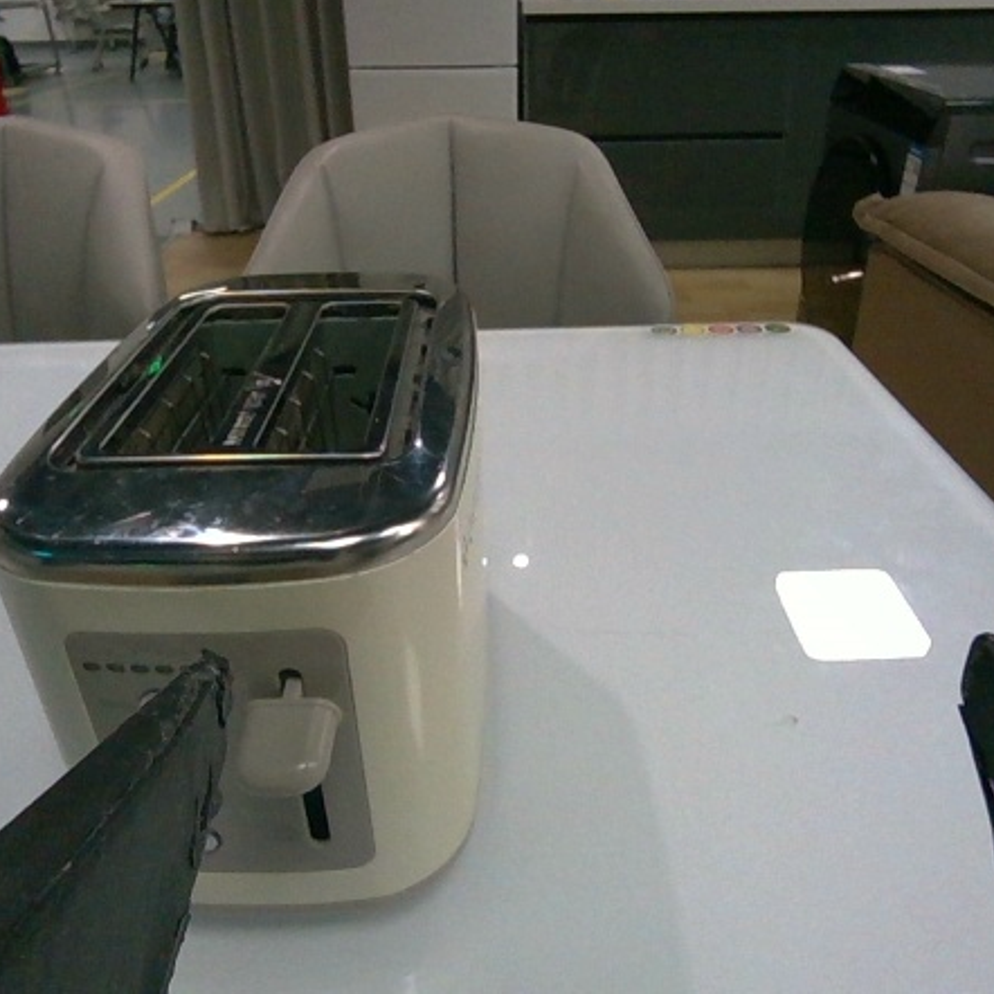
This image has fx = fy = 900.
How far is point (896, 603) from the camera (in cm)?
52.1
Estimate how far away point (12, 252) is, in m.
1.041
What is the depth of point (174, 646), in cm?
26.5
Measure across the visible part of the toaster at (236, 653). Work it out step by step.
Real size ≈ 27.1 cm
Edges: (223, 285), (245, 905)
Apparent size = sqrt((245 - 223)^2 + (905 - 285)^2) = 620 px
